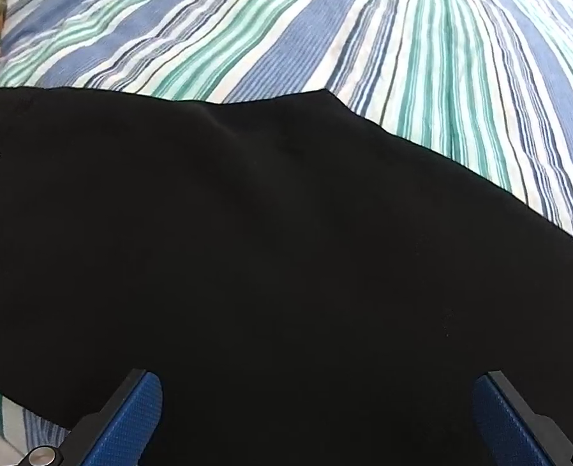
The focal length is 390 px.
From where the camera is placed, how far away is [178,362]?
14.9cm

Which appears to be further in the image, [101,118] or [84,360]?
[101,118]

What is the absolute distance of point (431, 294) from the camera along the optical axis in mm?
183

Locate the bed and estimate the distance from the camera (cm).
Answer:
(447,31), 44.6 cm

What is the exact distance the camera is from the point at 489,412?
9.2 cm

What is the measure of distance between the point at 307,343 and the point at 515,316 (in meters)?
0.112

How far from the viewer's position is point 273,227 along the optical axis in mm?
202

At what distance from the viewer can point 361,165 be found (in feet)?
0.765

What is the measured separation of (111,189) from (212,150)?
6.2cm

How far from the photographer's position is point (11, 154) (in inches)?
7.53

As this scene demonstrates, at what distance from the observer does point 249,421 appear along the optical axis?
5.35 inches

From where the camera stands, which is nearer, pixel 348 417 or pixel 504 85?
pixel 348 417

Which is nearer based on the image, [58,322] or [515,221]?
[58,322]

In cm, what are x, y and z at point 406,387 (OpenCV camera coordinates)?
(4.9, 6.3, 14.8)

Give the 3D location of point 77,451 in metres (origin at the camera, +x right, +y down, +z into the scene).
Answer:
(-0.047, 0.046, 0.068)

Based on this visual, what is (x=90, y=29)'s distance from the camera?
38.9cm

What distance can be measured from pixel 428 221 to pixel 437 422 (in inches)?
4.44

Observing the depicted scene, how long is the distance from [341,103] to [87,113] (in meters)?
0.168
